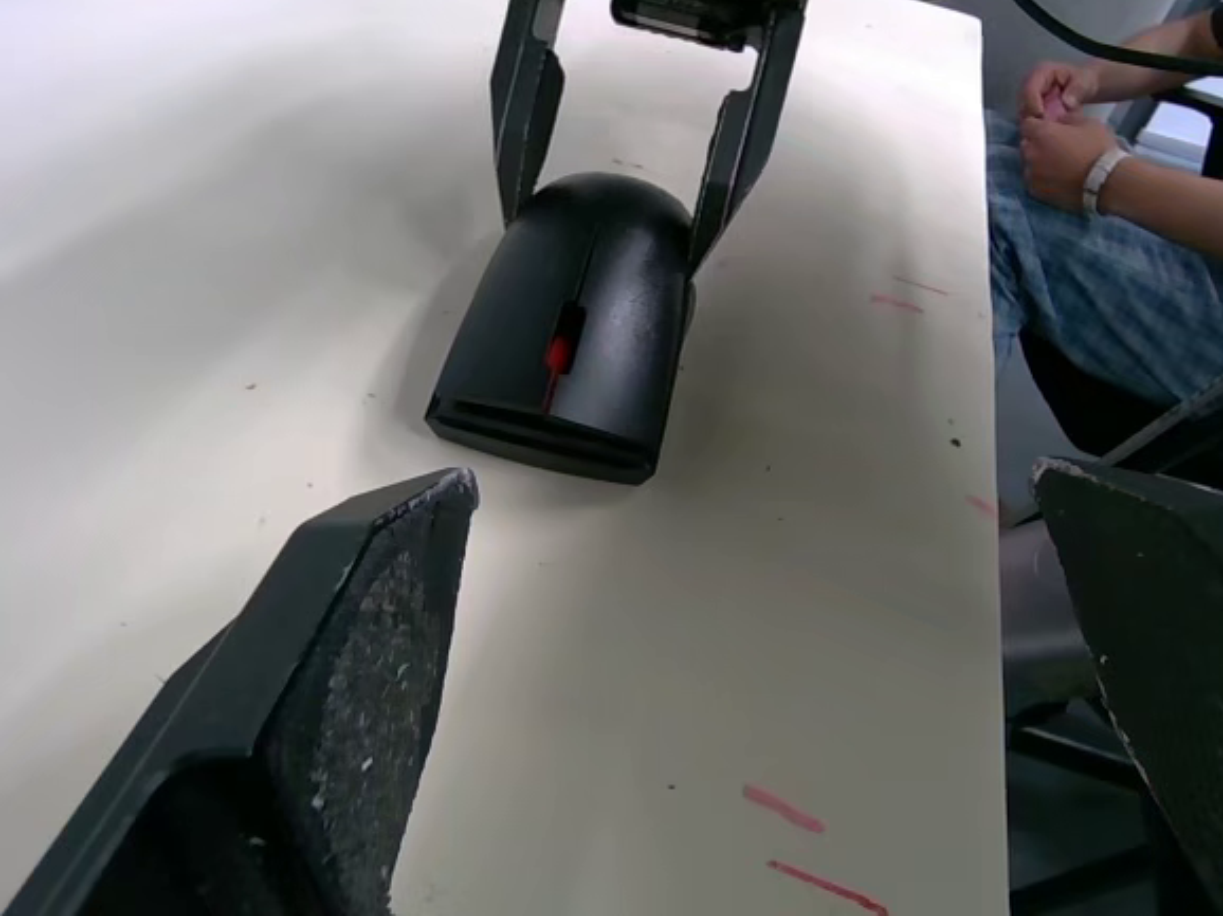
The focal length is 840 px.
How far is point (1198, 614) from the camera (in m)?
0.07
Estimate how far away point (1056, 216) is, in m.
0.92
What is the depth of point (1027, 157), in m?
0.90
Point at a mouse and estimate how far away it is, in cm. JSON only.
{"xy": [557, 377], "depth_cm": 19.5}
